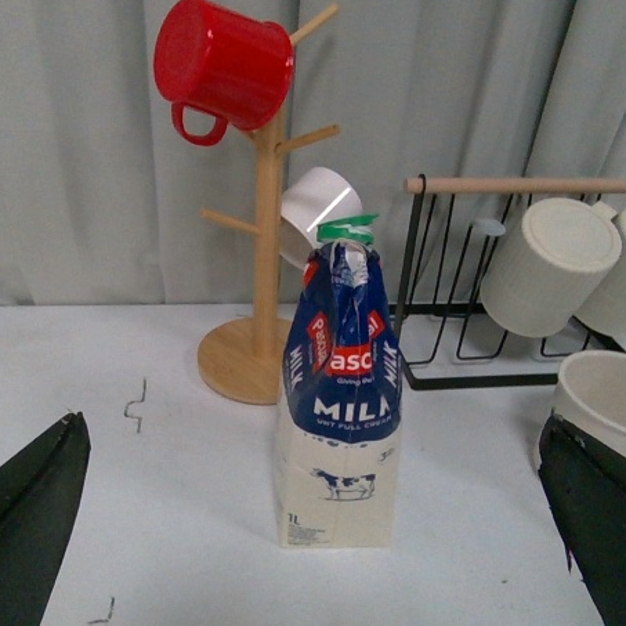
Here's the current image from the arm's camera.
closer to TCP (the green cap located at 354,228/the cup located at 221,62) - the green cap
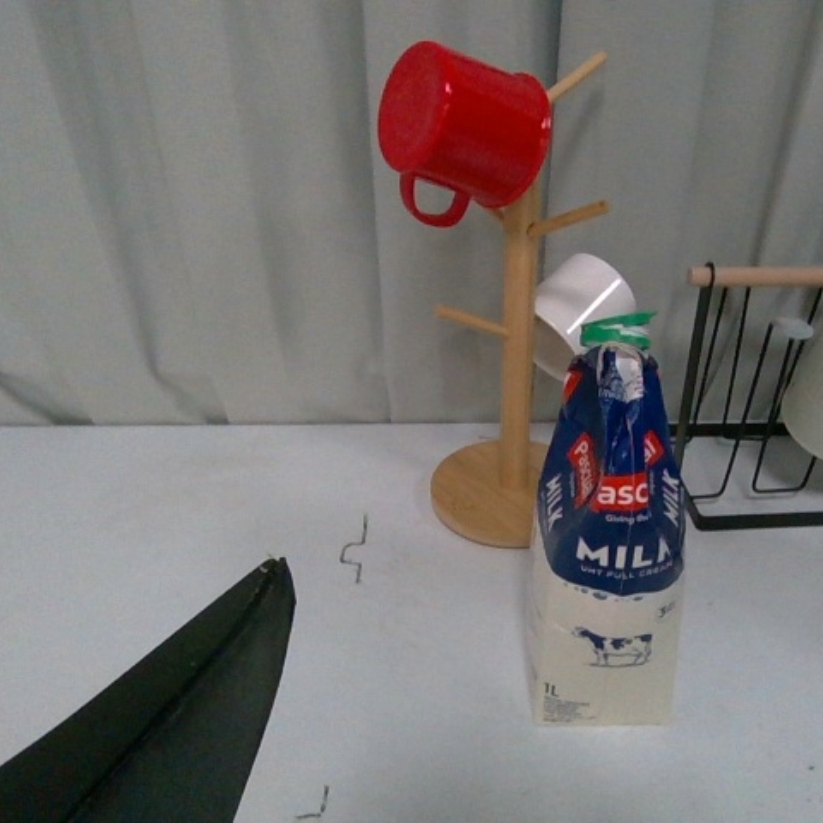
closer to TCP (the cup located at 462,124/the green cap located at 630,330) - the green cap
